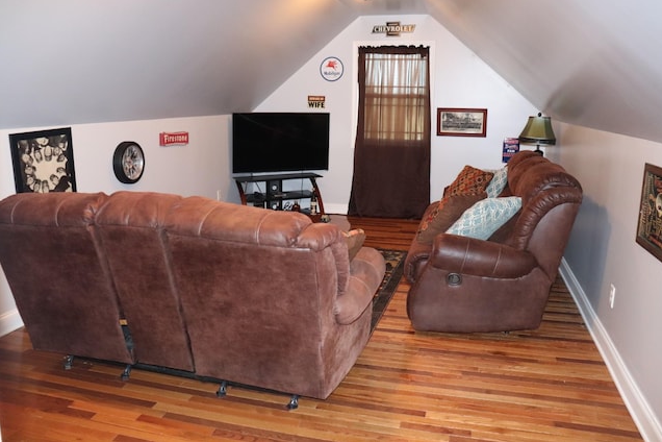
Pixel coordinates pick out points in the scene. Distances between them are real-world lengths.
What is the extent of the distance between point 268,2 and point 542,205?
268 cm

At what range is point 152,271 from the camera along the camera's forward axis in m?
2.82

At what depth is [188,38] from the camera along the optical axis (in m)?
4.29

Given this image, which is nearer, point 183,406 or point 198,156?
point 183,406

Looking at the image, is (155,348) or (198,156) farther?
(198,156)

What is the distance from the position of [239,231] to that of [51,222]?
1.03m

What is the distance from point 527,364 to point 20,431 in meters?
2.73

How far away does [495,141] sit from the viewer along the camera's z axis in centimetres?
703

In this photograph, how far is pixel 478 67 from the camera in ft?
22.6

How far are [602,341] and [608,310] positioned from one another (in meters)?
0.20

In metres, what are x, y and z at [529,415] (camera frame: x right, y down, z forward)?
(0.99, 0.97, 2.88)

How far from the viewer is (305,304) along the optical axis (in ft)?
8.53

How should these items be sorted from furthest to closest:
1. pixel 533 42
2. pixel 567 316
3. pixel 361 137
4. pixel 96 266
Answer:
pixel 361 137
pixel 567 316
pixel 533 42
pixel 96 266

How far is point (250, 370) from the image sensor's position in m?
2.88

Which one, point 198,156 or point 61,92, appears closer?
point 61,92

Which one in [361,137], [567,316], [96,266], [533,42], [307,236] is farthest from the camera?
[361,137]

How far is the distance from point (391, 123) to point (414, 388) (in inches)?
182

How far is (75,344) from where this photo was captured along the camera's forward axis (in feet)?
10.5

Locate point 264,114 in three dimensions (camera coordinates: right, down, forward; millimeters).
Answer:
(-775, -1251, 6793)

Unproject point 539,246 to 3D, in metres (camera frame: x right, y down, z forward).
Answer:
(1.30, 0.16, 3.61)

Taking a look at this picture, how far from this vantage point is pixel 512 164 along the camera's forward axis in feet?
16.3

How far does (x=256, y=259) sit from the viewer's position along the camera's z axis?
2555 millimetres

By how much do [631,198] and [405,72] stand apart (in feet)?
13.8
